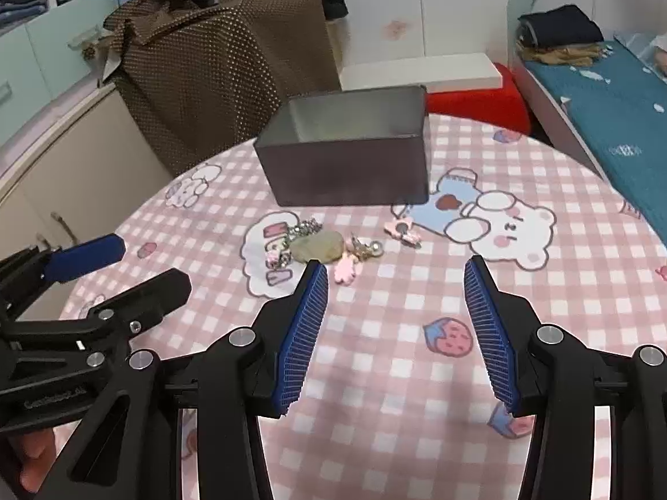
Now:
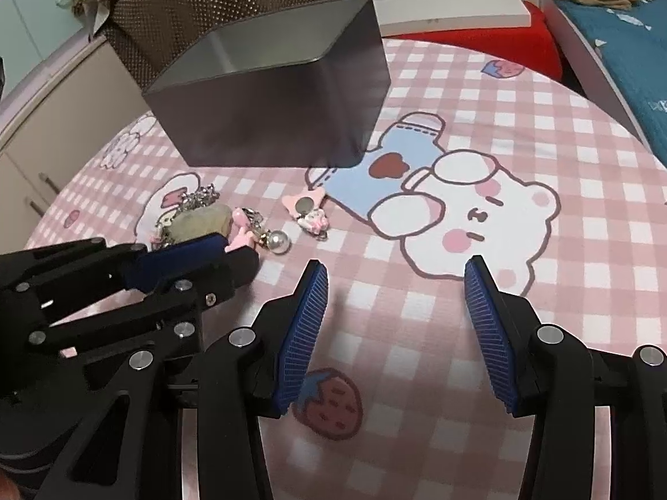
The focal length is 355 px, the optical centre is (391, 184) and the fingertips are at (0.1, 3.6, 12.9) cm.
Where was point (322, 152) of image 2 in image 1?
[400, 195]
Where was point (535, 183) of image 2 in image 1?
[540, 207]
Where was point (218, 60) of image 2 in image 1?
[295, 128]
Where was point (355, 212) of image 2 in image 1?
[434, 230]
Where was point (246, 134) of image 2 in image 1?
[337, 183]
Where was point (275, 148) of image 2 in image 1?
[361, 193]
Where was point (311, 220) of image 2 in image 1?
[412, 236]
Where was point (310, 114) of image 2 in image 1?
[401, 170]
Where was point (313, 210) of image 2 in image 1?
[409, 230]
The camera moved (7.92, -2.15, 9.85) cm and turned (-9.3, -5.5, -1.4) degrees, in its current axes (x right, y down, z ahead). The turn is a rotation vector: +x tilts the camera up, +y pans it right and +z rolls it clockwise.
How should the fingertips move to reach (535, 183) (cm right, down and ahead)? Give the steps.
In image 1: (540, 207)
Lens distortion: too large to triangulate
Estimated depth ≈ 16.9 cm
Right of the camera ≈ 7.3 cm
Down from the camera ≈ -0.1 cm
Offset = (right, down, depth) - fingertips = (7.3, -0.1, 16.9) - (0.1, 3.6, 12.9) = (7.2, -3.7, 4.0) cm
Between the fingers? no
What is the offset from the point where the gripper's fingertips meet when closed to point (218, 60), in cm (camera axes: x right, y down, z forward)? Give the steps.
In image 1: (295, 128)
Lens distortion: too large to triangulate
Estimated depth ≈ 21.6 cm
Right of the camera ≈ -12.2 cm
Down from the camera ≈ -8.7 cm
Offset = (right, down, depth) - fingertips = (-12.2, -8.7, 21.6) - (0.1, 3.6, 12.9) = (-12.3, -12.3, 8.7) cm
Between the fingers? no
